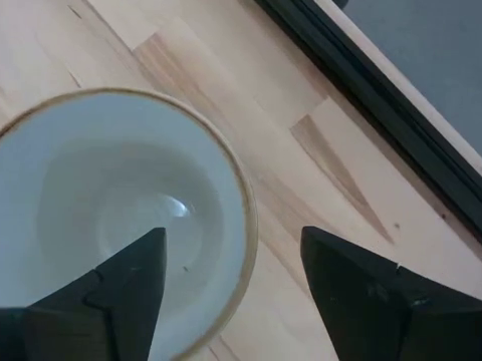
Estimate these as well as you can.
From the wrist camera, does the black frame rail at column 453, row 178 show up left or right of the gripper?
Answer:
Confirmed: right.
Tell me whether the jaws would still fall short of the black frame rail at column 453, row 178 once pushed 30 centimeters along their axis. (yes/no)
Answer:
No
